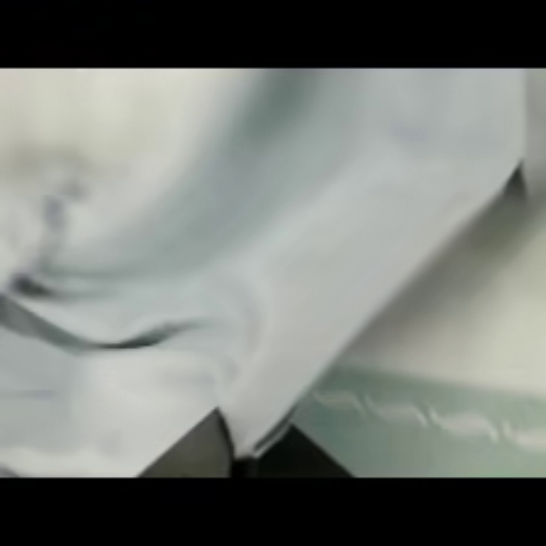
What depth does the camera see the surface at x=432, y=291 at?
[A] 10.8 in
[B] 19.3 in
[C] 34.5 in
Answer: [A] 10.8 in
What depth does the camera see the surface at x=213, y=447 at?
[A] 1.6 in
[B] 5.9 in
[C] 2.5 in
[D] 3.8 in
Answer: [B] 5.9 in
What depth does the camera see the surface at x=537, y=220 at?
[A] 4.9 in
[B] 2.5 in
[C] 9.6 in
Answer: [C] 9.6 in
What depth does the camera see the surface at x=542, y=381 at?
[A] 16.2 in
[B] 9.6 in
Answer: [B] 9.6 in
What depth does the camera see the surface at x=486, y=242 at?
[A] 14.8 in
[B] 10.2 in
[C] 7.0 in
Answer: [B] 10.2 in
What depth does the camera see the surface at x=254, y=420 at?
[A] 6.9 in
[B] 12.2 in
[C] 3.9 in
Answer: [A] 6.9 in
